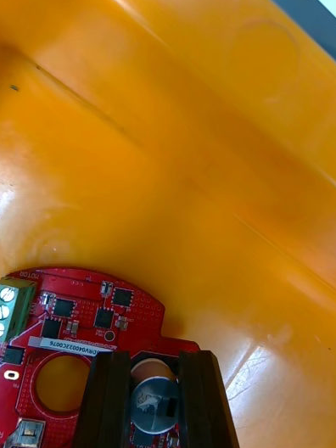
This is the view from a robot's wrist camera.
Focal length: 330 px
- How far into the scene is the round red circuit board located at (55, 340), counting from the camera? Report lengths in millimeters. Leave out the unit.
= 109
- Range to the point at (200, 268)? Report lengths in millimeters. Leave out the unit.
= 122
- Could you tell me how far apart the round red circuit board located at (55, 340) and the point at (154, 280) really are? Report lengths in millimeters. Leave out the unit.
= 38
